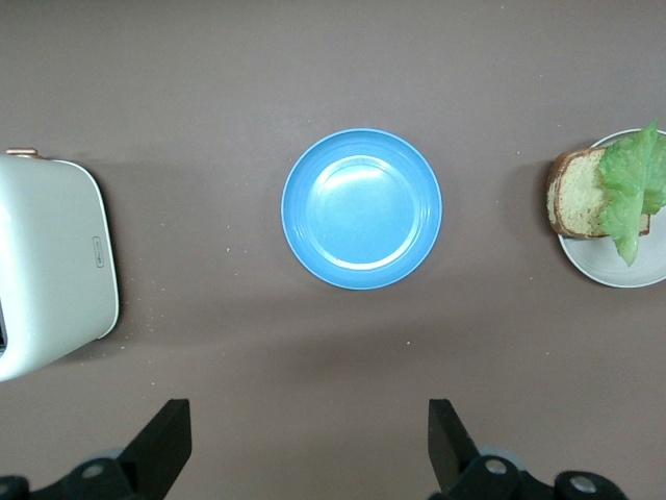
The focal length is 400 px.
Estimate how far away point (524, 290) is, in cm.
53.7
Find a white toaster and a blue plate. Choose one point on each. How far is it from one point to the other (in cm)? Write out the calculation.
White toaster: pixel (58, 286), depth ≈ 41.3 cm
Blue plate: pixel (361, 198), depth ≈ 51.1 cm
Gap in the image plane ≈ 33.6 cm
Depth gap = 51.1 − 41.3 = 9.8 cm
Total distance = √(gap in the image plane² + depth gap²) = √(33.6² + 9.8²) = 35.0 cm
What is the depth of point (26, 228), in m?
0.380
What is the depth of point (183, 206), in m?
0.521
